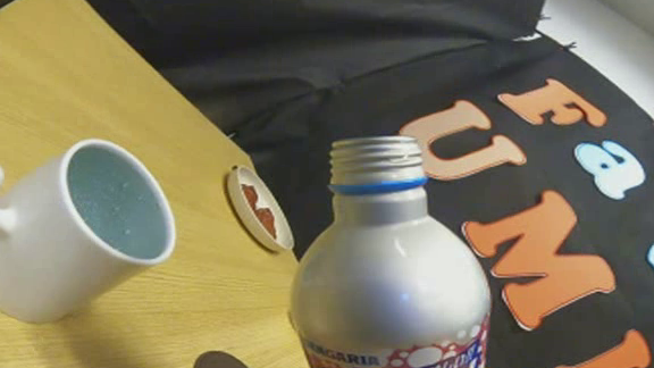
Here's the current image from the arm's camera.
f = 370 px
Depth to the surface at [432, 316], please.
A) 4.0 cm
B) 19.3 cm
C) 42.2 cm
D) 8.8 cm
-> D
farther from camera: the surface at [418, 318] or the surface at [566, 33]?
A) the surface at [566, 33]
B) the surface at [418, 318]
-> A
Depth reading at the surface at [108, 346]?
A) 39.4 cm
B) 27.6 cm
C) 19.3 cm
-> C
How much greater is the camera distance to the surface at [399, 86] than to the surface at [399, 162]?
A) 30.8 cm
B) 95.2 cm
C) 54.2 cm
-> B
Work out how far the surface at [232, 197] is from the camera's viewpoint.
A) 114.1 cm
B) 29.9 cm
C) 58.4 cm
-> C
